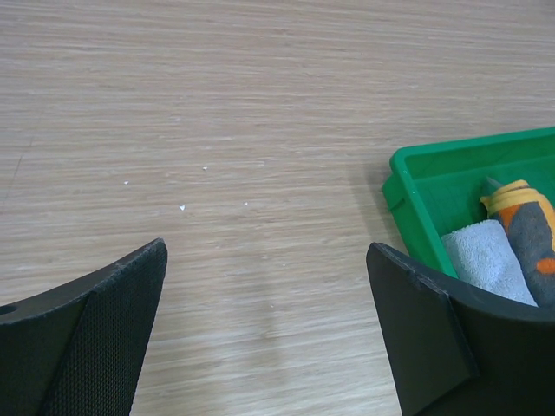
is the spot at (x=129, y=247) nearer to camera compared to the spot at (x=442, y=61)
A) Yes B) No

A) Yes

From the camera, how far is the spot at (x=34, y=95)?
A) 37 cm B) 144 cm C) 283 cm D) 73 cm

A) 37 cm

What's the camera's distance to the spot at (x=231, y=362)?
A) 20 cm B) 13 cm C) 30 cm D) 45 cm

C) 30 cm

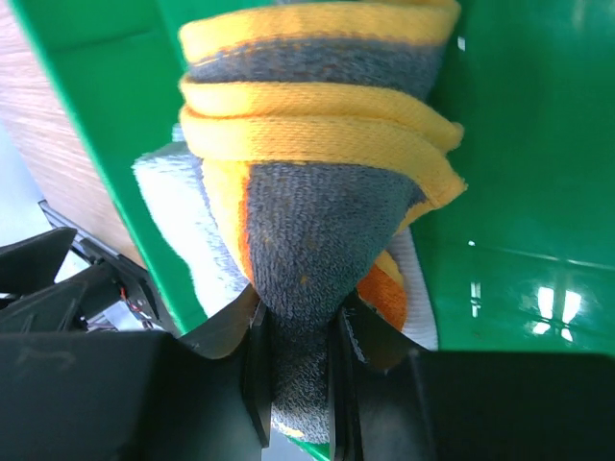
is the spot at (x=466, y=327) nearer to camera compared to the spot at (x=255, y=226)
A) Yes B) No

B) No

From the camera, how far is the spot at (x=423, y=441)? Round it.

3 cm.

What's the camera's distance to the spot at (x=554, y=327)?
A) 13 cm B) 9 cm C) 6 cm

A) 13 cm

